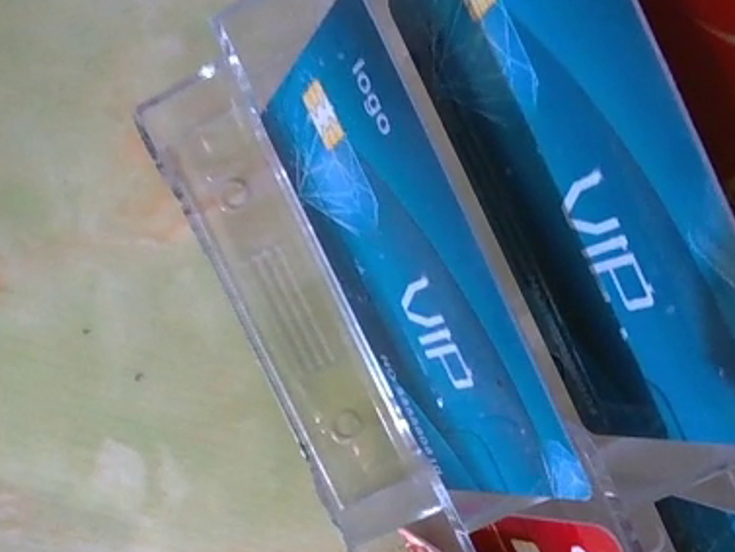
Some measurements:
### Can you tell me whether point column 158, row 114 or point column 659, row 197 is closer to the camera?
Point column 659, row 197

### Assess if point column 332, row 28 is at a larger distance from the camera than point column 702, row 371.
Yes

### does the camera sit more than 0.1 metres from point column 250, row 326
Yes

